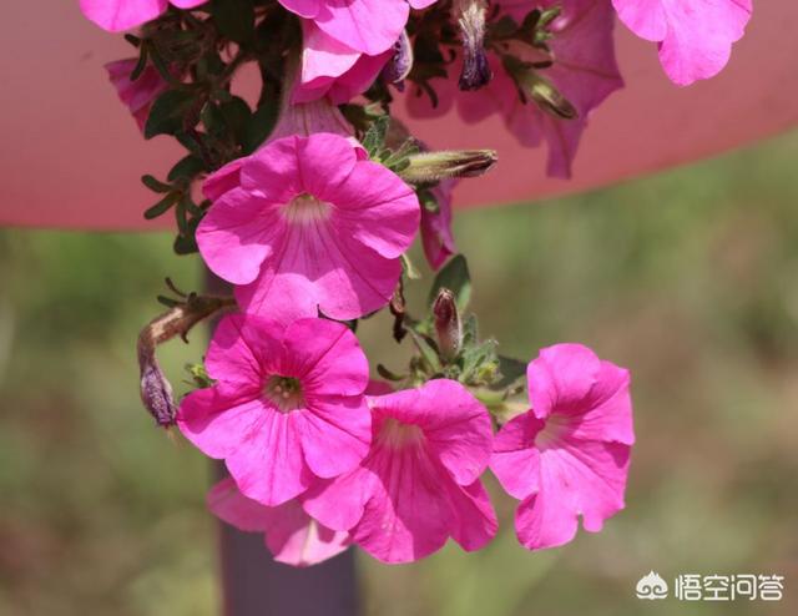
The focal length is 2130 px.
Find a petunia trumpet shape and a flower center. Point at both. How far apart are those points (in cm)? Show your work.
Petunia trumpet shape: pixel (309, 228), depth ≈ 55.7 cm
Flower center: pixel (306, 210), depth ≈ 56.1 cm
Gap across the image ≈ 0.5 cm
Depth gap = 56.1 − 55.7 = 0.4 cm
Straight-line distance = √(gap across the image² + depth gap²) = √(0.5² + 0.4²) = 0.6 cm
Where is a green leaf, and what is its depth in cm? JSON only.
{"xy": [454, 282], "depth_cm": 65.1}
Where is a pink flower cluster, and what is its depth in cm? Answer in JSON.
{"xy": [399, 447], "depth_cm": 57.4}
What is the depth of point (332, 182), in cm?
54.7
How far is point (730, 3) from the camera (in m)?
0.571
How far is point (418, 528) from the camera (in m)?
0.571
